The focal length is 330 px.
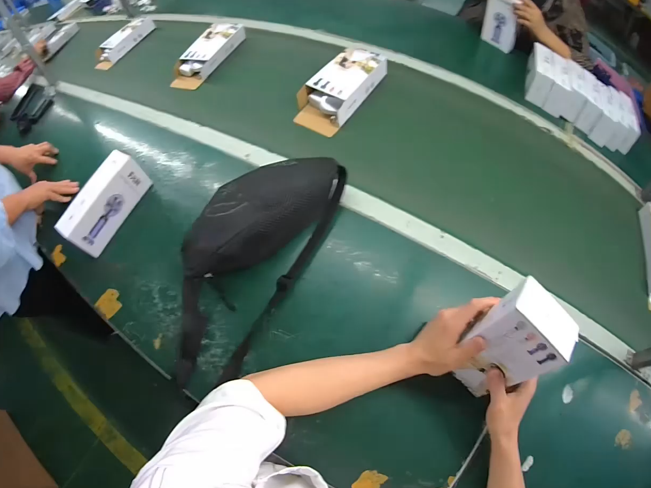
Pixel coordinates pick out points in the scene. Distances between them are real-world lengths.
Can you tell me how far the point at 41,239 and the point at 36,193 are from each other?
139mm

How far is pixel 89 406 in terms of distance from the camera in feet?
3.117

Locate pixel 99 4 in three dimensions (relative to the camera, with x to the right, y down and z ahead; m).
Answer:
(-1.141, -1.312, 1.104)

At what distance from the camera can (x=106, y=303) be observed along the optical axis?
495mm

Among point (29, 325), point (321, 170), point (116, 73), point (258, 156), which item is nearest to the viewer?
point (321, 170)

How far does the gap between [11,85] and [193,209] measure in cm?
111.5

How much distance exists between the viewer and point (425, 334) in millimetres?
444

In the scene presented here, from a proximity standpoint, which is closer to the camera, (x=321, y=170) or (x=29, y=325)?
(x=321, y=170)

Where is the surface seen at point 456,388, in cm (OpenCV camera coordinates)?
(20.4, 21.0, 43.1)

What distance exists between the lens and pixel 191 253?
0.473 meters

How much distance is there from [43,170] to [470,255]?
1.033 m

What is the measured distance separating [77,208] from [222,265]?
0.299 meters

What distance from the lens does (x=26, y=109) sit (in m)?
0.752

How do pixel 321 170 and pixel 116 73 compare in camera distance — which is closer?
pixel 321 170

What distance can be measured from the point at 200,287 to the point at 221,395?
0.191 m

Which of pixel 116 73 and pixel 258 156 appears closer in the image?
pixel 258 156

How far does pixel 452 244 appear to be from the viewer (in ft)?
1.780

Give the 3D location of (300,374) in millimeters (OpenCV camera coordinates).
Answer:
(-26, 161, 386)

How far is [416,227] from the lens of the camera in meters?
0.549

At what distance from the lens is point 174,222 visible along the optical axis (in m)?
0.580

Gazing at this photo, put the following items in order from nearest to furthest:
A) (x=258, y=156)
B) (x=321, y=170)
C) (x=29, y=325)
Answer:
(x=321, y=170) → (x=258, y=156) → (x=29, y=325)

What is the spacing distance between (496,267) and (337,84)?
18.64 inches

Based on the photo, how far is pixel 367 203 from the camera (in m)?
0.547
